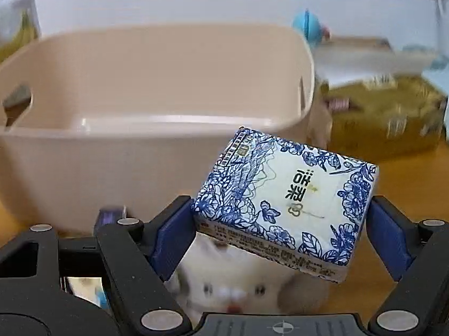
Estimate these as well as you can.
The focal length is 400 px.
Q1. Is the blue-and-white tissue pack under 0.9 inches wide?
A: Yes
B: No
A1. B

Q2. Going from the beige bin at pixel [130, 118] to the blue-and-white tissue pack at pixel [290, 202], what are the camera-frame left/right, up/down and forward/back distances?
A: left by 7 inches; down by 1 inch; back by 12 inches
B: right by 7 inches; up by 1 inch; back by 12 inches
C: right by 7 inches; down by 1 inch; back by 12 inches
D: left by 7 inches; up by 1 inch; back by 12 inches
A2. C

